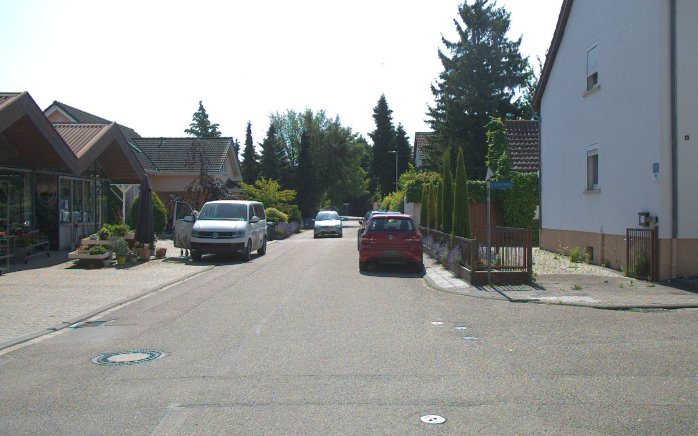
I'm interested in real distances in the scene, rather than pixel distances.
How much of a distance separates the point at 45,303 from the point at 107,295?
1362 mm

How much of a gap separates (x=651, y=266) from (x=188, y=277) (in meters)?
11.1

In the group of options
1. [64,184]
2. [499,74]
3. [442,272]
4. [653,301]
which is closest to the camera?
[653,301]

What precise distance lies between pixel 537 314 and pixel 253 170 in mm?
51516

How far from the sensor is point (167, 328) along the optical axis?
950cm

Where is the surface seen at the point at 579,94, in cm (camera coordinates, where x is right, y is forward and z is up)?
(687, 1937, 351)

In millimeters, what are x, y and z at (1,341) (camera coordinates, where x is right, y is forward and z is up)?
(-4525, 8736, -1536)

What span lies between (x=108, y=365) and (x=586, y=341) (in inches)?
216

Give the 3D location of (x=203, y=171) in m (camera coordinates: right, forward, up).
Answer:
(-8.26, 37.64, 2.50)

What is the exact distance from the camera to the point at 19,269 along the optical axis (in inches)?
755

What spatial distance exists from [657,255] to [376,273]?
6.62 metres

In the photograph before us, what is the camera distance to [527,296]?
12346 mm

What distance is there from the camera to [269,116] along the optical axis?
67932 millimetres

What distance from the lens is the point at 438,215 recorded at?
21.3 m

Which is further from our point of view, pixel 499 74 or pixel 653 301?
pixel 499 74

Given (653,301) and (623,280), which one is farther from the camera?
(623,280)

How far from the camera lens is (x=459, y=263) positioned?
1587cm

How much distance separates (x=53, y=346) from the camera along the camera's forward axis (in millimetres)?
8262

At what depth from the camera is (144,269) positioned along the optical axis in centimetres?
1914

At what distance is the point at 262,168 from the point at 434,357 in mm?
53533

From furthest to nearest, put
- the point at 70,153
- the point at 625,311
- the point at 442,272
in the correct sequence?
the point at 70,153, the point at 442,272, the point at 625,311

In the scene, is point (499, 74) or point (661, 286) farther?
point (499, 74)

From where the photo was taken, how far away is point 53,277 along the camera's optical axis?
55.2 ft
